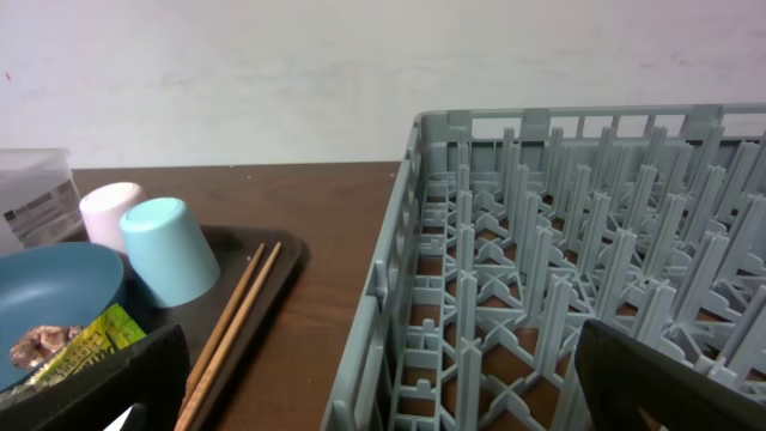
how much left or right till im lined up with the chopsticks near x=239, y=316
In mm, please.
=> 120 millimetres to the left to line up with the chopsticks near x=239, y=316.
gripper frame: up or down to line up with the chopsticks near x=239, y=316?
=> In the gripper's frame, the vertical direction toward the chopsticks near x=239, y=316 is down.
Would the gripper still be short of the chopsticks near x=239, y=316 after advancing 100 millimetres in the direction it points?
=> yes
